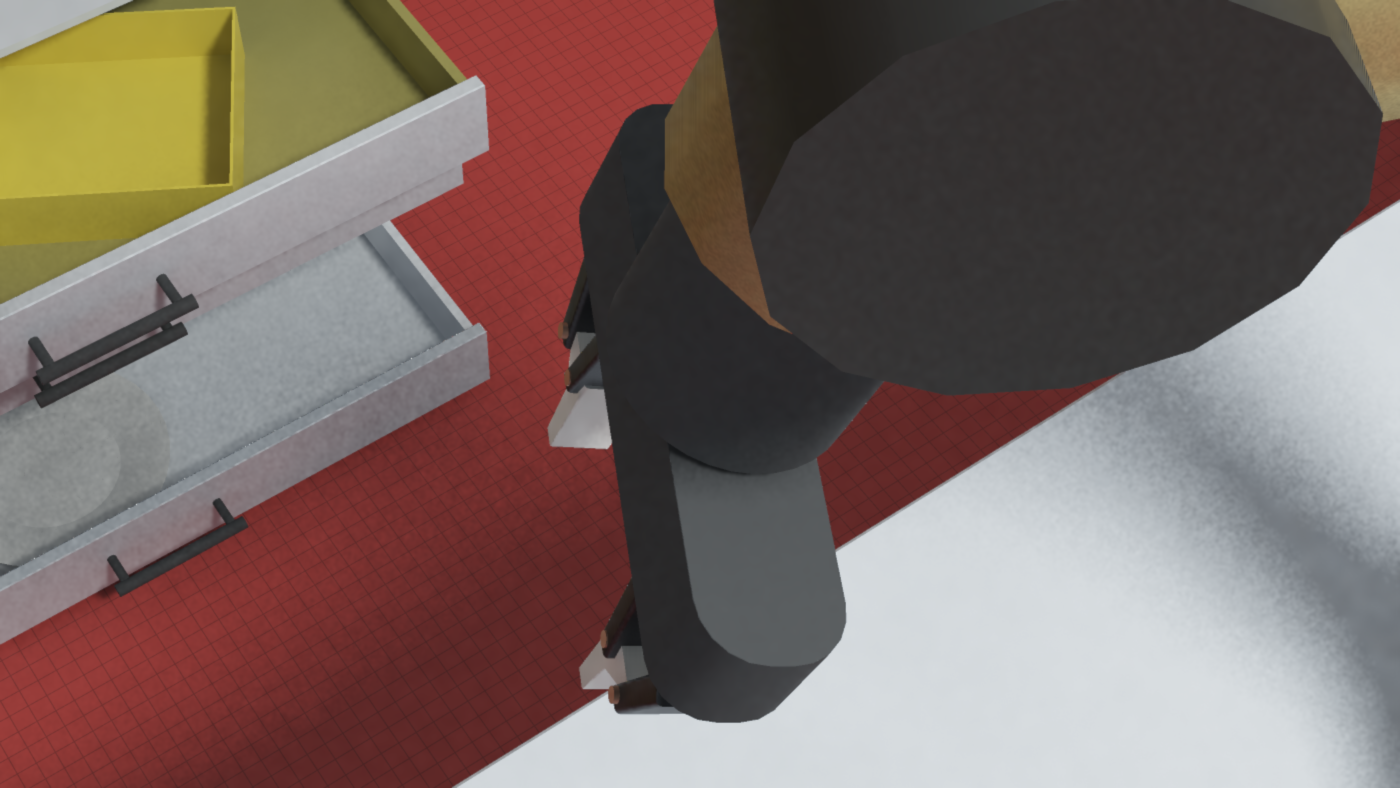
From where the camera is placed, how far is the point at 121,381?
5.920 feet

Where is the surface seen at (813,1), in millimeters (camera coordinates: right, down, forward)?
(18, -63, 333)

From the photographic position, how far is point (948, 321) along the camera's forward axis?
14.62 inches

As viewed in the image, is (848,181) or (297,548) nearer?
(848,181)

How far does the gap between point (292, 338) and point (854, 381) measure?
4.813 feet

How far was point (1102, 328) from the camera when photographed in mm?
379

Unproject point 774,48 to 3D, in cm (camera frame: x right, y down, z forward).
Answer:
(1.2, -5.6, 33.8)

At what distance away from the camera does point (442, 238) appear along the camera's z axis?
193.9 cm

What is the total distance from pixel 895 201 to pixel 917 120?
0.78 inches

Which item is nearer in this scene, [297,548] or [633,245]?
[633,245]

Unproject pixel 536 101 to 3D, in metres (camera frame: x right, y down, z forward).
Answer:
(-0.160, -0.286, 2.038)

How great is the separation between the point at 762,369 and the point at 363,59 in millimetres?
1220

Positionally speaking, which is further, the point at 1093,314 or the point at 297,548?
the point at 297,548

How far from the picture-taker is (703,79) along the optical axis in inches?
16.06

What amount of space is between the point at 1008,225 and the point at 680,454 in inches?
5.54

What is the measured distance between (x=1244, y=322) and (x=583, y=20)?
1.168m

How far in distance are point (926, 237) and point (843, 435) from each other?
1.490 metres

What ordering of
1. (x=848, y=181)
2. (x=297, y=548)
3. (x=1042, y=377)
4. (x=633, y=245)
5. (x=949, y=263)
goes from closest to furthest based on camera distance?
(x=848, y=181)
(x=949, y=263)
(x=1042, y=377)
(x=633, y=245)
(x=297, y=548)

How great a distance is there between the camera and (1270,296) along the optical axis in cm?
37.6

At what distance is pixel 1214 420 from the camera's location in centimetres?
102.0

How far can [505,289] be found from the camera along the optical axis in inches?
75.16

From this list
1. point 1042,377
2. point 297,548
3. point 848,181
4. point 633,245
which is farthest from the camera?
point 297,548

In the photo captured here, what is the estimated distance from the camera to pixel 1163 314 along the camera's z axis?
1.237ft
